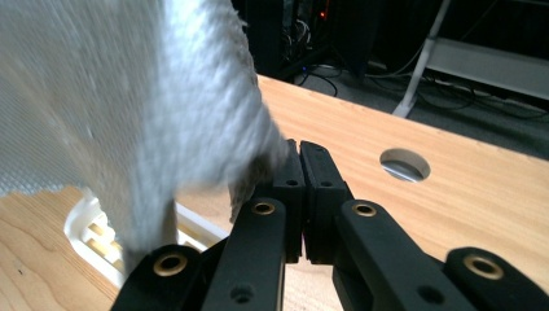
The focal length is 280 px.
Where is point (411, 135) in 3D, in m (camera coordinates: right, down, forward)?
(0.160, -0.024, 0.324)

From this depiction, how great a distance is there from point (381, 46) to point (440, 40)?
518 mm

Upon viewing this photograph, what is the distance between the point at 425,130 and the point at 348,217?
311mm

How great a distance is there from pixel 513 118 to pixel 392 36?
2.518ft

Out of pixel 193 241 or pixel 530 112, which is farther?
pixel 530 112

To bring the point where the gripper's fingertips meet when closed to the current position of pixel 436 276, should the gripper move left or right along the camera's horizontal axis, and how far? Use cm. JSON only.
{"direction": "right", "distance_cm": 2.1}

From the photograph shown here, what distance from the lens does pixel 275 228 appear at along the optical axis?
65 mm

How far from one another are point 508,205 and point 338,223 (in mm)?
264

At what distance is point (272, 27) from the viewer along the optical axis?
1.394 metres

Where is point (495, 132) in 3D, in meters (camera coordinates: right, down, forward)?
(1.071, -0.113, 1.344)

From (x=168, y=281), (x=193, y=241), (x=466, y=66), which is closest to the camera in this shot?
(x=168, y=281)

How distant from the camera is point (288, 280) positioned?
7.82 inches

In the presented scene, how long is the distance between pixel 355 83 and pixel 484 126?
0.697 metres

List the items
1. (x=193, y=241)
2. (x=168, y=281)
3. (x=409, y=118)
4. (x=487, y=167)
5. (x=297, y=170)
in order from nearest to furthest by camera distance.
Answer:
(x=168, y=281) → (x=297, y=170) → (x=193, y=241) → (x=487, y=167) → (x=409, y=118)

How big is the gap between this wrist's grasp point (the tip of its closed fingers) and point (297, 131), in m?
0.219

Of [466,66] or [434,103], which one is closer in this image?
[466,66]

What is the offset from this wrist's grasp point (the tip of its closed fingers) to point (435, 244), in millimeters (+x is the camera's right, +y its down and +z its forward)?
(120, 62, 109)

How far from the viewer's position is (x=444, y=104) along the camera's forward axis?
59.98 inches

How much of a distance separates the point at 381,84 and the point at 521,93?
69.4 centimetres

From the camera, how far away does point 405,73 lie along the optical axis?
165.9 centimetres

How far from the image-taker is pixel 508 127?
1.378m

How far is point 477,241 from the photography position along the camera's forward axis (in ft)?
0.733

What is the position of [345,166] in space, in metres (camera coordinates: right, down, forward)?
(0.073, 0.010, 0.285)

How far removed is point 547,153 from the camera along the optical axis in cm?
123.9

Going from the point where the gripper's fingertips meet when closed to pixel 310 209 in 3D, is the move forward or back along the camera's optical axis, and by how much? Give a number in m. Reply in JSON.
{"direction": "back", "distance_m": 0.030}

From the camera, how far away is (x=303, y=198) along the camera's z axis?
8.4cm

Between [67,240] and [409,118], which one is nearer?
[67,240]
